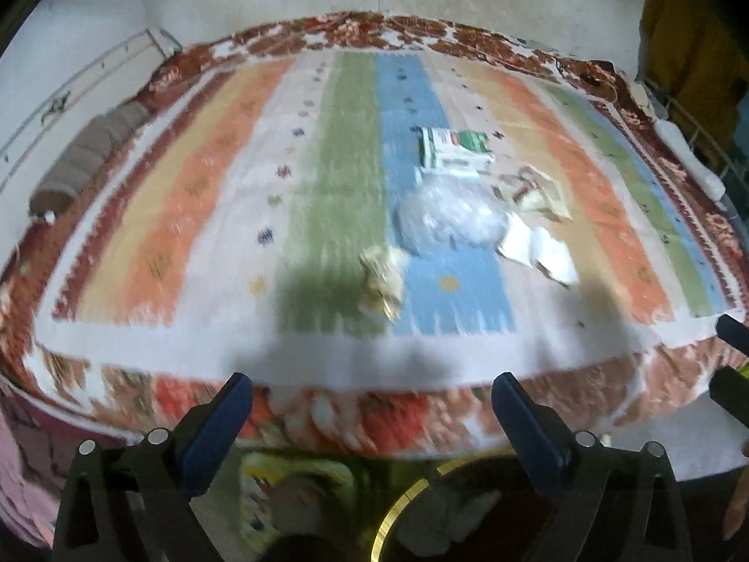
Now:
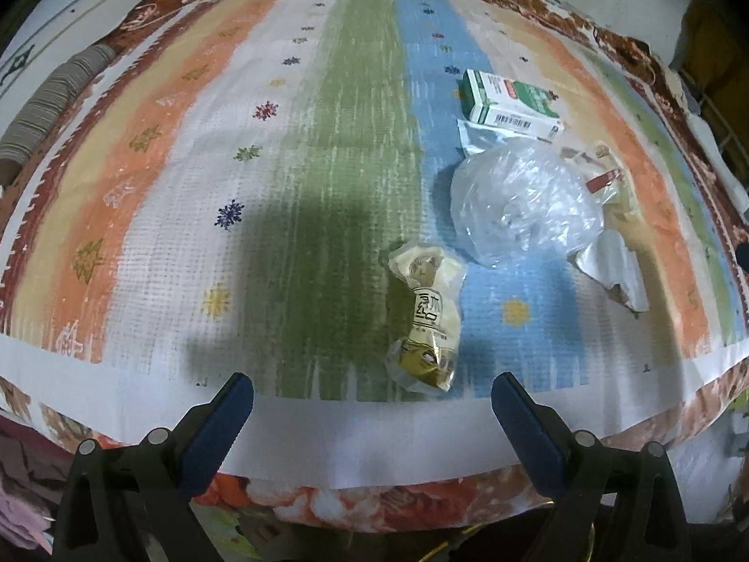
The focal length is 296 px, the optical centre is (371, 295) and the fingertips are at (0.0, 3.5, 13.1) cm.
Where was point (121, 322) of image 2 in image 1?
[190, 299]
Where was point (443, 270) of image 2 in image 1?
[394, 263]
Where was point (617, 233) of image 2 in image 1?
[542, 231]
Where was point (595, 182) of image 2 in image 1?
[521, 195]
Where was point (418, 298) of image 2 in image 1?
[379, 279]
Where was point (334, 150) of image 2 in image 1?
[330, 195]
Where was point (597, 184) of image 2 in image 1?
[521, 196]
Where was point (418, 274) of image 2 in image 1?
[379, 266]
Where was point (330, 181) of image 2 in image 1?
[327, 215]
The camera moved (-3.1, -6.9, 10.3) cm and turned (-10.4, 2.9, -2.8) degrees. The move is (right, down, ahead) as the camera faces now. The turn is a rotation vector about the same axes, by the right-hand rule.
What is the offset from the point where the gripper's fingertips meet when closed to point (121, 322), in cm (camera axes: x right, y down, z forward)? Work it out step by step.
Match in image 1: (190, 299)
Lens distortion: too large to triangulate
Depth by eye ~ 14.7 cm
Right of the camera ~ -17.0 cm
Down from the camera ~ 1.9 cm
Offset = (right, down, depth) - fingertips = (-17.0, 1.9, 14.7) - (0.0, 3.5, 13.1) = (-17.0, -1.6, 1.6) cm
If I closed now, would that point be between the fingertips? no
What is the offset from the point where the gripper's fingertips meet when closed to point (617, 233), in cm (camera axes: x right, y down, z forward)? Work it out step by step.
Match in image 1: (542, 231)
Lens distortion: too large to triangulate
Depth by eye ~ 19.9 cm
Right of the camera ~ 22.7 cm
Down from the camera ~ -5.7 cm
Offset = (right, down, depth) - fingertips = (22.7, -5.7, 19.9) - (0.0, 3.5, 13.1) = (22.7, -9.2, 6.8) cm
If I closed now, would that point be between the fingertips? no
